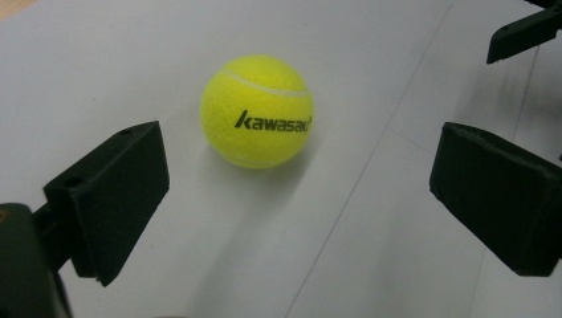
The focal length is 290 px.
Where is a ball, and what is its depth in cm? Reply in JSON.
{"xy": [257, 111], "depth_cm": 14.3}
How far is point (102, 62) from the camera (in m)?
0.220
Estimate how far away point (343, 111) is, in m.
0.226
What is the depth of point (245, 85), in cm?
14.4
